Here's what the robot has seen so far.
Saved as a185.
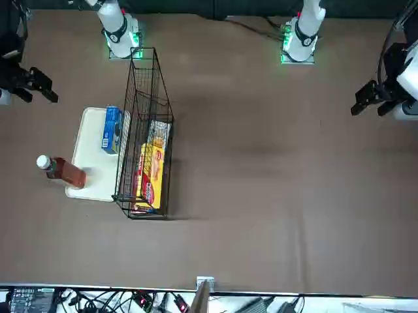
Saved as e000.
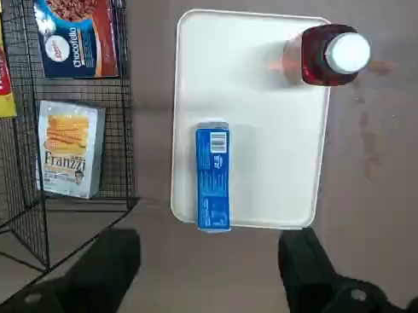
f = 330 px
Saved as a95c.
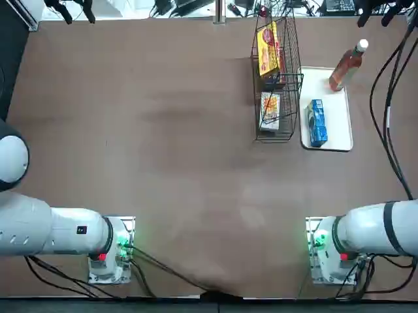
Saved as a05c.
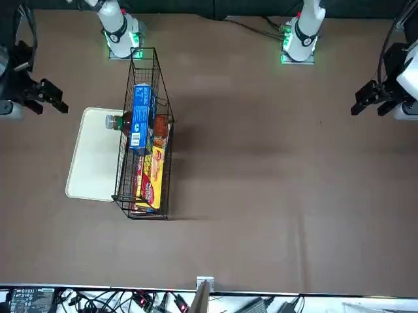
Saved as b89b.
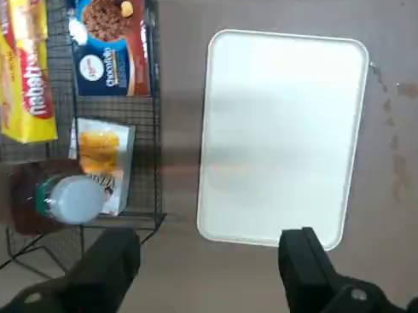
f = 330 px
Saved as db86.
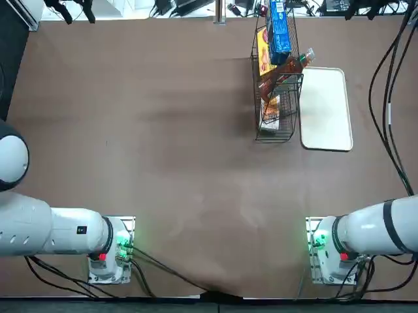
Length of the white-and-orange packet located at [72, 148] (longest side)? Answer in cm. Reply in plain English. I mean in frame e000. Taking its longest dimension, the white-and-orange packet located at [72, 148] measures about 16.2 centimeters.
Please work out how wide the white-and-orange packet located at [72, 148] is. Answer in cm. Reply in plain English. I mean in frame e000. The span of the white-and-orange packet located at [72, 148] from edge to edge is 10.1 centimeters.
